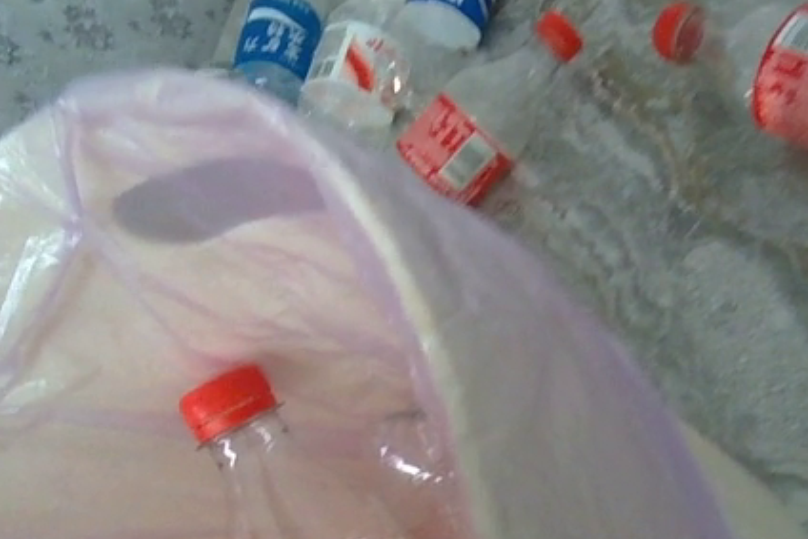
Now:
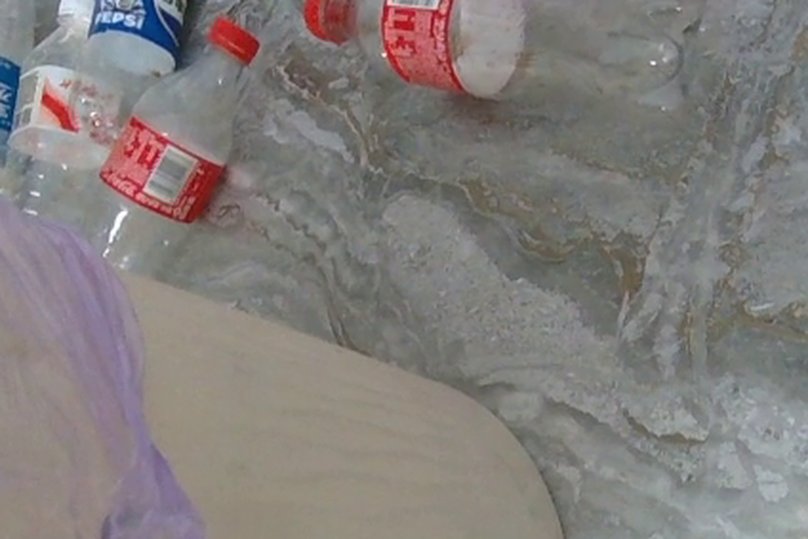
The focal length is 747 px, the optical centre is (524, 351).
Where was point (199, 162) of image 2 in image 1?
[496, 154]
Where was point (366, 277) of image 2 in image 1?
[654, 317]
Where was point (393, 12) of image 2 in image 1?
[779, 54]
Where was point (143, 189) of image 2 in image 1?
[439, 171]
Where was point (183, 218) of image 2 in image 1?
[464, 204]
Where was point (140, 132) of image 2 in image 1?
[450, 113]
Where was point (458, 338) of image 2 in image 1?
[752, 413]
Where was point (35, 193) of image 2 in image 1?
hidden
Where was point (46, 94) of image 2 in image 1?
[351, 50]
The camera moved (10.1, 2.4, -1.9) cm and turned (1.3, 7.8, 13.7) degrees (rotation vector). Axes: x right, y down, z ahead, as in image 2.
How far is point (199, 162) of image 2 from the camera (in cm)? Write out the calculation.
Same point in image 1: (496, 154)
Lens distortion: small
Without the rotation = (496, 154) rotated by (-1.3, -7.8, -13.7) degrees = (350, 193)
Parallax in x = 350 - 199 = 151 px
Pixels from centre = 350 - 524 = -174 px
Depth = (focal length * move right - pixels from centre * move ahead) / parallax = (747 * 10.1 - (-174) * (-1.9)) / 151 = (7544.7 - 330.6) / 151 = 7214.1 / 151 = 47.8 cm
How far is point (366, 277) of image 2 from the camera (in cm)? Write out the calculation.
Same point in image 1: (654, 317)
Lens distortion: small
Without the rotation = (654, 317) rotated by (-1.3, -7.8, -13.7) degrees = (542, 317)
Parallax in x = 542 - 366 = 176 px
Pixels from centre = 542 - 524 = 18 px
Depth = (focal length * move right - pixels from centre * move ahead) / parallax = (747 * 10.1 - 18 * (-1.9)) / 176 = (7544.7 - (-34.2)) / 176 = 7578.9 / 176 = 43.1 cm
